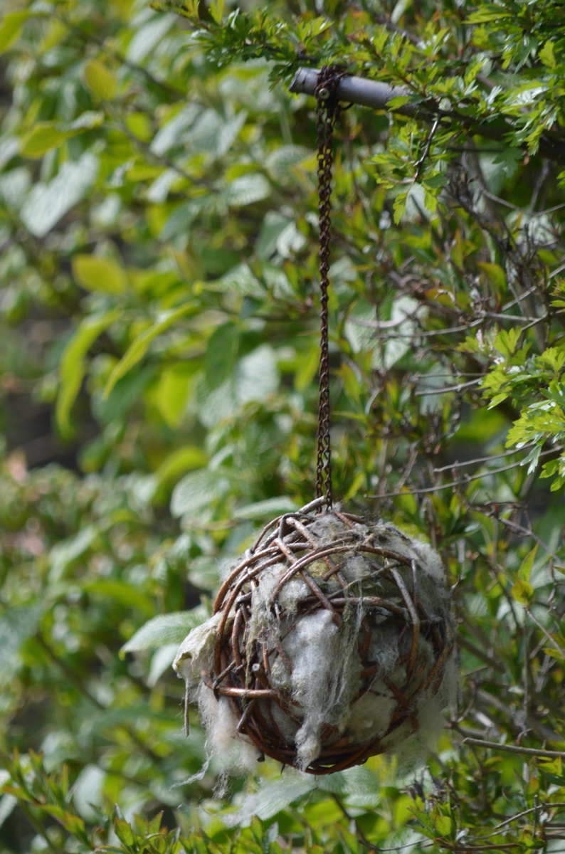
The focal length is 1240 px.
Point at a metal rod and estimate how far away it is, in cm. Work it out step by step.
Position in the image: (354, 90)
Opposite edges: (292, 78), (413, 106)
Apparent size = sqrt((413 - 292)^2 + (106 - 78)^2) = 124 px
Actual size ≈ 5.7 cm
Distance = focal length * actual size / apparent size = 1240 * 5.7 / 124 = 57.0 cm
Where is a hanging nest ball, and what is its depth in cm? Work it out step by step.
Position in the image: (325, 645)
Opposite edges: (208, 726), (440, 563)
Apparent size = sqrt((440 - 208)^2 + (726 - 563)^2) = 284 px
Actual size ≈ 12.1 cm
Distance = focal length * actual size / apparent size = 1240 * 12.1 / 284 = 52.8 cm
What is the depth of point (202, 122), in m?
0.855
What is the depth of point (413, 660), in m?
0.518
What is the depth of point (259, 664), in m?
0.522
